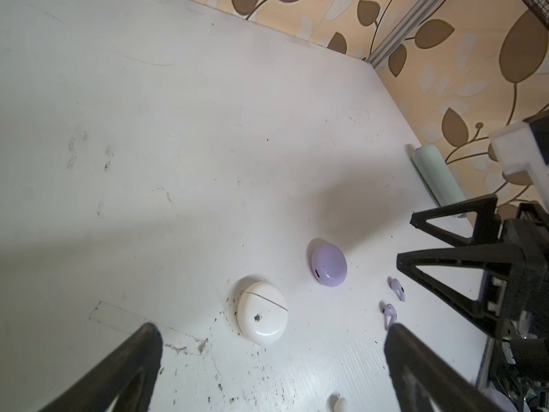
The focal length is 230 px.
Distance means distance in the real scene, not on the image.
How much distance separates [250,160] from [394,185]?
1.137ft

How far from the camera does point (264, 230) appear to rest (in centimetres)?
26.7

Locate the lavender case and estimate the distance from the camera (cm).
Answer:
(329, 263), 28.7 cm

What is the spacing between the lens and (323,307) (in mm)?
267

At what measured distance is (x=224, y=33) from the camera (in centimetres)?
38.8

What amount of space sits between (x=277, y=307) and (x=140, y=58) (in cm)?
30.7

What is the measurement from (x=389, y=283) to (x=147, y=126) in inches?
14.91

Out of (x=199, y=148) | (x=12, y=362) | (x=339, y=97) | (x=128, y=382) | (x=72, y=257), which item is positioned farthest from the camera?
(x=339, y=97)

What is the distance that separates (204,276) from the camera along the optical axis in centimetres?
21.2

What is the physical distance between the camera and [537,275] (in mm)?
148

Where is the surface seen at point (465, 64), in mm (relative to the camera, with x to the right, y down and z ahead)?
(537, -373, 644)

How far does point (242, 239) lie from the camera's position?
247 mm

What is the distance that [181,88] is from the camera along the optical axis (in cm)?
28.9

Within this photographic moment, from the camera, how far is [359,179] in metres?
0.426

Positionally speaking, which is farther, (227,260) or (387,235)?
(387,235)

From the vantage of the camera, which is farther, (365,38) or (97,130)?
(365,38)

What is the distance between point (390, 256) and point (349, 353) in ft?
0.578

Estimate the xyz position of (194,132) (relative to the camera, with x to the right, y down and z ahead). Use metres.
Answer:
(-0.095, -0.082, 0.271)
